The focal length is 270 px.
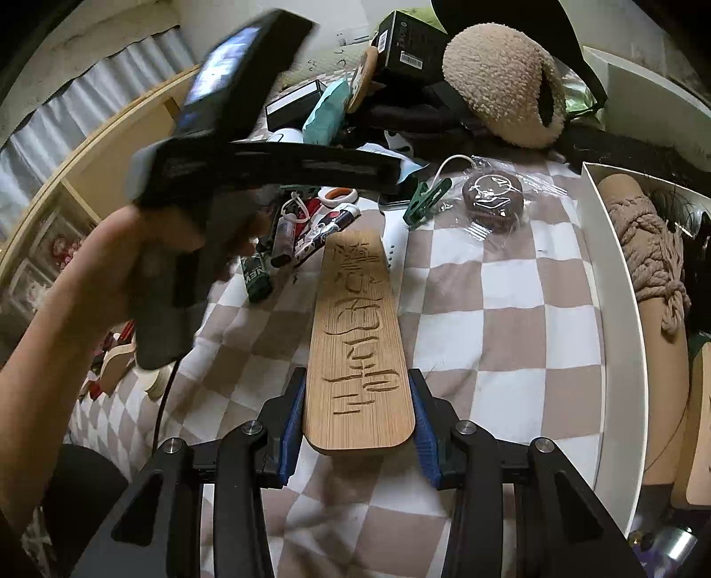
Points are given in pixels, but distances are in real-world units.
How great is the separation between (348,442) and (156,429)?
19.9 centimetres

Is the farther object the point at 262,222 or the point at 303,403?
the point at 262,222

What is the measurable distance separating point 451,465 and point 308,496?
0.095 meters

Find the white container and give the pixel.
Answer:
(615,311)

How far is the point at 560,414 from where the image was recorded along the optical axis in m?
0.102

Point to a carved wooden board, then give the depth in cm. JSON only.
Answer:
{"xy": [360, 347], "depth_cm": 11.7}

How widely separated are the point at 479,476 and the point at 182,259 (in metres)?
0.155

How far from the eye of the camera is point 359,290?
14.3 cm

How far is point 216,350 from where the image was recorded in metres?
0.202

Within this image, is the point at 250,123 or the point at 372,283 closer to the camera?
the point at 250,123

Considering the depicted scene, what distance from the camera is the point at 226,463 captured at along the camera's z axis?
0.058 metres

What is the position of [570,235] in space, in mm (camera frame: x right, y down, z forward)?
(157, -52, 153)

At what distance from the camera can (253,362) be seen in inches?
7.18

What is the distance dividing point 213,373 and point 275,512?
0.117 meters

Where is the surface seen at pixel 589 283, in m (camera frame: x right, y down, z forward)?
(0.149, -0.015, 0.130)

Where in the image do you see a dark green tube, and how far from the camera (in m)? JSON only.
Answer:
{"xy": [257, 279], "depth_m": 0.223}

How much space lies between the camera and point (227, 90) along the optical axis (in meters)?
0.077

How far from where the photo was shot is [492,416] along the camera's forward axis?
0.115m

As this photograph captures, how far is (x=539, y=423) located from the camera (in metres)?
0.104

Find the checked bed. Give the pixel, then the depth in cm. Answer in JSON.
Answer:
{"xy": [497, 320], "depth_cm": 14.2}

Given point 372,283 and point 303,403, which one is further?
point 372,283
